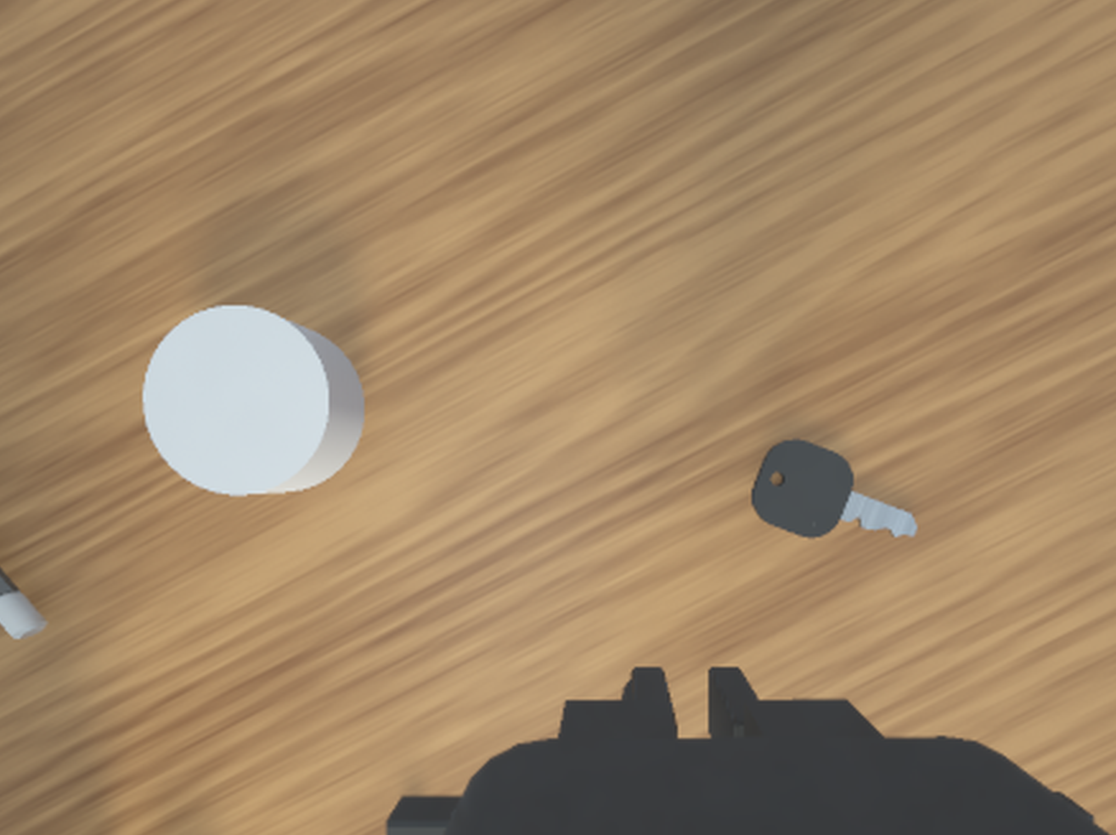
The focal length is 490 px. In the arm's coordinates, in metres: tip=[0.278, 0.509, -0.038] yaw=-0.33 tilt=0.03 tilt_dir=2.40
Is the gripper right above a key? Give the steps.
Key: pixel (819, 495)
Going straight down, the gripper lands at: (674, 654)
Gap right in the image ≈ 0.041 m
Gap up in the image ≈ 0.048 m
Image right, in the arm's axes = (cos(yaw), sin(yaw)) = (cos(-0.33), sin(-0.33)) = (0.946, -0.324)
Image up, in the arm's axes = (-sin(yaw), cos(yaw)) = (0.324, 0.946)
Move = gap right × image right + gap up × image up = 0.041 × (0.946, -0.324) + 0.048 × (0.324, 0.946) = (0.054, 0.032) m
Target = tip + move = (0.278, 0.509) + (0.054, 0.032) = (0.332, 0.541) m
Length of the move = √(0.054² + 0.032²) = 0.063 m
Lined up (within 0.02 m)? 0.063 ≥ 0.02, so no
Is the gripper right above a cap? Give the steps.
Cap: pixel (250, 403)
Going straight down, the gripper lands at: (674, 654)
Gap right in the image ≈ -0.113 m
Gap up in the image ≈ 0.072 m
Image right, in the arm's axes = (cos(yaw), sin(yaw)) = (cos(-0.33), sin(-0.33)) = (0.946, -0.324)
Image up, in the arm's axes = (-sin(yaw), cos(yaw)) = (0.324, 0.946)
Move = gap right × image right + gap up × image up = -0.113 × (0.946, -0.324) + 0.072 × (0.324, 0.946) = (-0.084, 0.105) m
Target = tip + move = (0.278, 0.509) + (-0.084, 0.105) = (0.194, 0.614) m
Length of the move = √((-0.084)² + 0.105²) = 0.134 m
Lined up (within 0.02 m)? 0.134 ≥ 0.02, so no
